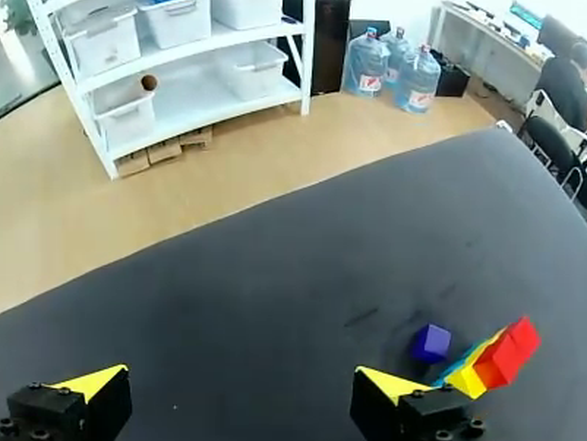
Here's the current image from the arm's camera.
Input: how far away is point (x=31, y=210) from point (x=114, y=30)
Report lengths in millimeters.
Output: I'd say 1024 mm.
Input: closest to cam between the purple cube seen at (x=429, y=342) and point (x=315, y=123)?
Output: It looks like the purple cube seen at (x=429, y=342) is nearer.
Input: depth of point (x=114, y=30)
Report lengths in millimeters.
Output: Estimated at 853 mm.
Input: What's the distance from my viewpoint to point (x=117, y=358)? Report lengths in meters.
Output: I'd say 0.264 m.
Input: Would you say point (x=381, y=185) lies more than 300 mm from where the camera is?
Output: yes
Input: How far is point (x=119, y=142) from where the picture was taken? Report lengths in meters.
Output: 1.253 m or so.
